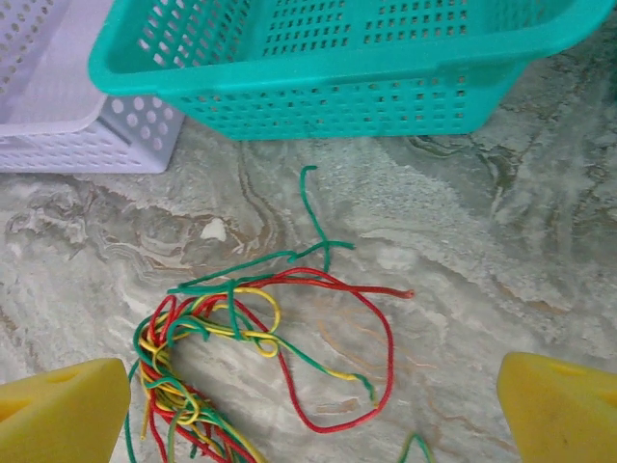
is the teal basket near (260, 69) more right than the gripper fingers no
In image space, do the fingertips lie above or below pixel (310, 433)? above
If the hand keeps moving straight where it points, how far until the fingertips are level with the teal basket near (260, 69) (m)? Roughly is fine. 0.12 m
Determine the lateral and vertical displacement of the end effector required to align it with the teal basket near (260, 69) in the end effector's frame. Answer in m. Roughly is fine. left 0.02 m, up 0.07 m
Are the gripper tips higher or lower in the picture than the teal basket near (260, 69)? lower
